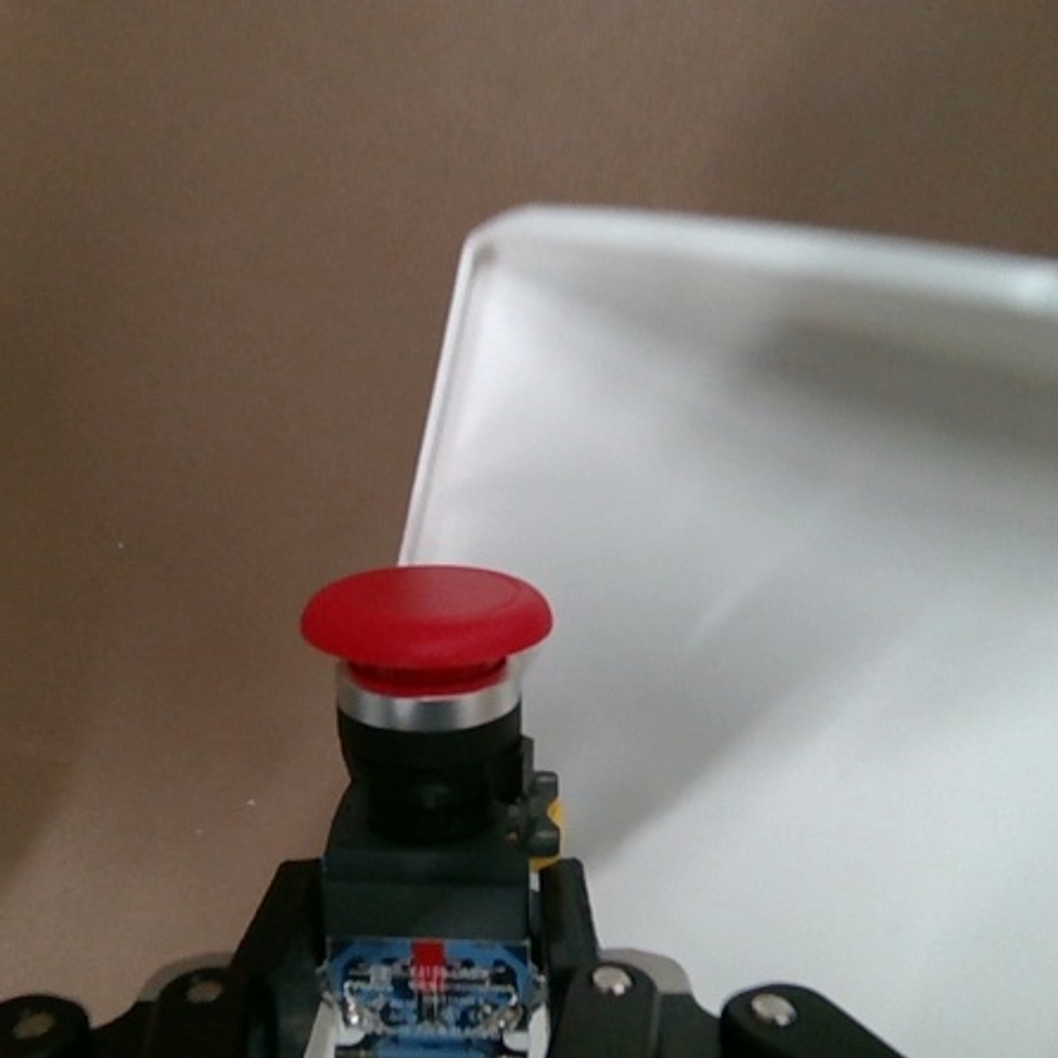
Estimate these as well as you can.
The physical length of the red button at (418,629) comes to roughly 0.04 meters.
